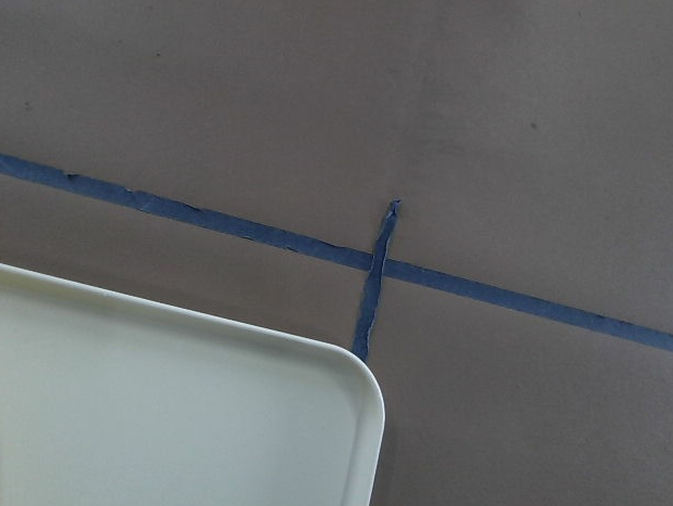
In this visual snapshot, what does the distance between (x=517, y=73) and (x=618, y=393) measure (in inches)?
7.91

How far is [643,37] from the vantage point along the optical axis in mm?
342

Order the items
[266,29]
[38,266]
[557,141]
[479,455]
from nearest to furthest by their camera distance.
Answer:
[38,266] < [479,455] < [266,29] < [557,141]

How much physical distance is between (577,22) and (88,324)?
1.138 feet

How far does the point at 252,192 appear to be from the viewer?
10.63 inches

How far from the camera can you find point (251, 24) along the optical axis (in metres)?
0.289

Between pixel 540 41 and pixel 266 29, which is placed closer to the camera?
pixel 266 29

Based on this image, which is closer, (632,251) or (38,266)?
(38,266)

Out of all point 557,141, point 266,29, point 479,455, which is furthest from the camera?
point 557,141

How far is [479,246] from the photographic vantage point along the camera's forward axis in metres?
0.289

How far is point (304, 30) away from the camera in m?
0.295

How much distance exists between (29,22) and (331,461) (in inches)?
10.88

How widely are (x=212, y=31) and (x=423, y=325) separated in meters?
0.201

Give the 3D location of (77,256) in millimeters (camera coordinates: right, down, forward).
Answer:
(-127, 2, 246)

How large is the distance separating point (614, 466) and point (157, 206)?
28.5 cm

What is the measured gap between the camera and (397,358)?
0.267 meters

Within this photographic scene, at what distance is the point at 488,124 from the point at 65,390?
10.62 inches

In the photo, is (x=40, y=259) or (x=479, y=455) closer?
(x=40, y=259)

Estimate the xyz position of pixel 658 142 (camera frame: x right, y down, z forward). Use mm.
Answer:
(208, -72, 327)

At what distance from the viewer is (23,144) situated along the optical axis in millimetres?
252

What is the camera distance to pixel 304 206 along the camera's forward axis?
27.4 centimetres

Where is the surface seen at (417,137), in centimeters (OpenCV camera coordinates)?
(4.7, -6.8, 29.5)

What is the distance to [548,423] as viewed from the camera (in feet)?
0.906
